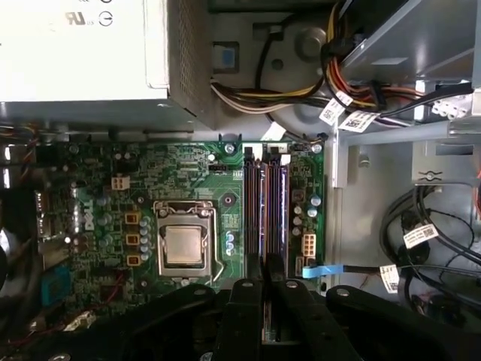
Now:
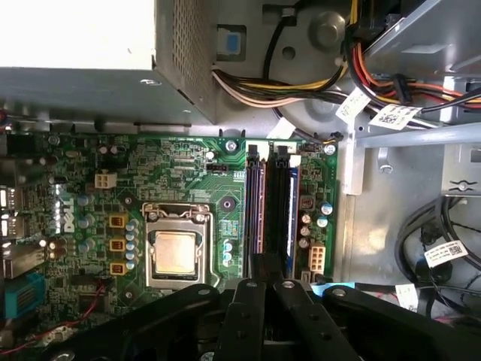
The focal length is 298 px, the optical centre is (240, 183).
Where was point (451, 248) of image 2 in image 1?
[425, 231]
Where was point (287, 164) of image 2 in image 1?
[279, 162]
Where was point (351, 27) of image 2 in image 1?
[326, 45]
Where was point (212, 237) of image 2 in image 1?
[216, 229]
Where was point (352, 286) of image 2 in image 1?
[341, 268]
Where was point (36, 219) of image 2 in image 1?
[60, 219]
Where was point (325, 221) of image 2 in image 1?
[314, 212]
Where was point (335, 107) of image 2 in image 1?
[319, 110]
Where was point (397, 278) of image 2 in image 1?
[381, 260]
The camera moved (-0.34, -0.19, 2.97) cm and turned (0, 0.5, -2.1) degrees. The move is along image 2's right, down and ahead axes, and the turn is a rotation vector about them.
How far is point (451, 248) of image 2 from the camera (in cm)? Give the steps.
Match in image 1: (425, 231)
Lens distortion: small
With the camera's turn undone = (425, 231) rotated by (0, -0.5, 2.1) degrees = (420, 237)
Parallax in x = 420 - 451 = -31 px
Pixels from centre = 420 - 240 = 180 px
Depth = (focal length · move right - pixels from centre · move ahead) / parallax = (298 · (-0.34) - 180 · 2.97) / (-31) = (-101.32 - 534.6) / (-31) = -635.92 / (-31) = 20.5 cm
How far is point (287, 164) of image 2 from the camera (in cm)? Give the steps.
Match in image 1: (279, 162)
Lens distortion: small
With the camera's turn undone = (279, 162) rotated by (0, -0.5, 2.1) degrees = (277, 163)
Parallax in x = 277 - 287 = -10 px
Pixels from centre = 277 - 240 = 37 px
Depth = (focal length · move right - pixels from centre · move ahead) / parallax = (298 · (-0.34) - 37 · 2.97) / (-10) = (-101.32 - 109.89) / (-10) = -211.21 / (-10) = 21.1 cm
